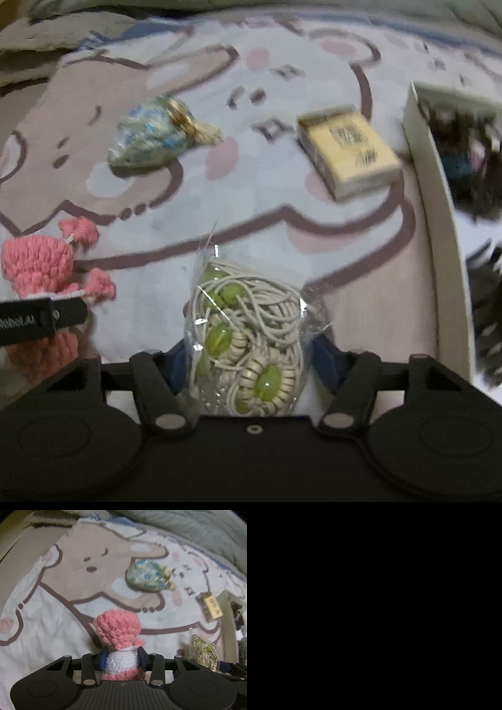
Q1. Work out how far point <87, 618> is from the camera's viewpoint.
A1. 7.7 inches

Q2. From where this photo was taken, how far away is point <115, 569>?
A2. 9.9 inches

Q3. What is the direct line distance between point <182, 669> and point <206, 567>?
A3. 17.4 inches

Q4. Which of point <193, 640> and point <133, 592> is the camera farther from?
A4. point <133, 592>

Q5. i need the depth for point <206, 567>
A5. 12.4 inches

